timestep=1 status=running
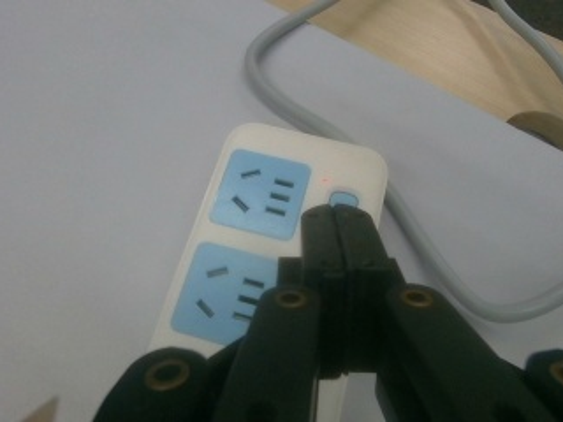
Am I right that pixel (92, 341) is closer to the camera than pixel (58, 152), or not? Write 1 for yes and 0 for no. 1
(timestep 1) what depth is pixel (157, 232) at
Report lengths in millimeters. Roughly 183 millimetres.
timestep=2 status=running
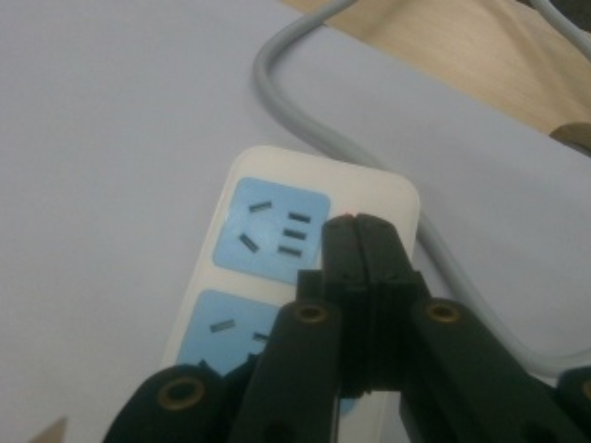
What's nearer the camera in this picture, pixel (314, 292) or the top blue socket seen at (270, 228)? It looks like pixel (314, 292) is nearer.
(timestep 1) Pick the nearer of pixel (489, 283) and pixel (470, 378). Pixel (470, 378), I think.
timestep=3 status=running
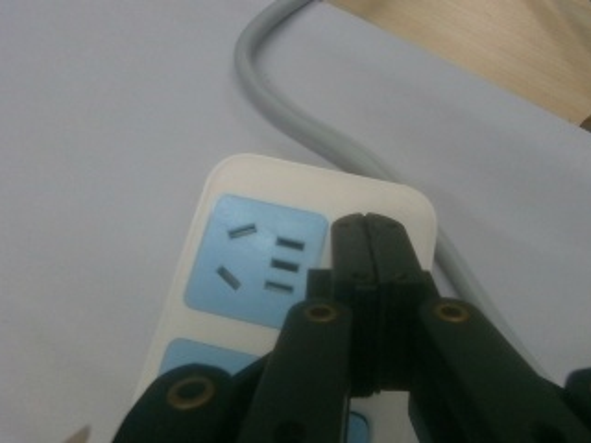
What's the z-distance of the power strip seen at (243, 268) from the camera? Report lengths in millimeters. Close to 116 millimetres.
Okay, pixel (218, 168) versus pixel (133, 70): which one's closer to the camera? I'd say pixel (218, 168).
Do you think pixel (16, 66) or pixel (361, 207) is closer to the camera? It looks like pixel (361, 207) is nearer.
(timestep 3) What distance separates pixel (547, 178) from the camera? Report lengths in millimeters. Estimated at 148 millimetres.
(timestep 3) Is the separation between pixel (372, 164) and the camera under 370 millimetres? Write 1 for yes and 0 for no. 1
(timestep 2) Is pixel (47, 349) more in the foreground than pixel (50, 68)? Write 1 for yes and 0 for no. 1
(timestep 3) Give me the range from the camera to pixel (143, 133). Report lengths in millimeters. Its depth is about 164 millimetres.
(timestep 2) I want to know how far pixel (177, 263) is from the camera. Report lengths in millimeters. I'd say 170 millimetres.
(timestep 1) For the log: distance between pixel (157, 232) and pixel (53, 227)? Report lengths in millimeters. It comes to 50 millimetres.
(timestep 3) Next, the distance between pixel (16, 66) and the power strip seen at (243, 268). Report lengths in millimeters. Just about 143 millimetres.
